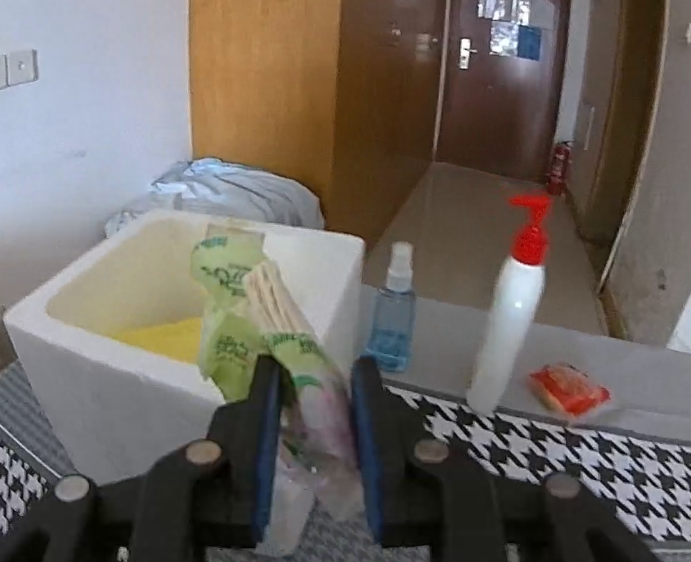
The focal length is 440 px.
Depth-wise, which is further back, the small red packet or pixel (230, 514)? Write "absent" for anything that's not in the picture. Answer: The small red packet
What is the distance between the camera and the white styrofoam box at (143, 385) (meters)? Write "absent" for anything that's not in the picture. Answer: Roughly 0.178 metres
Which one is more in the foreground, pixel (423, 184) or pixel (543, 305)? Answer: Pixel (543, 305)
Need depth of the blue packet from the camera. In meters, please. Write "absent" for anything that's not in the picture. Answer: absent
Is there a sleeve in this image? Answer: No
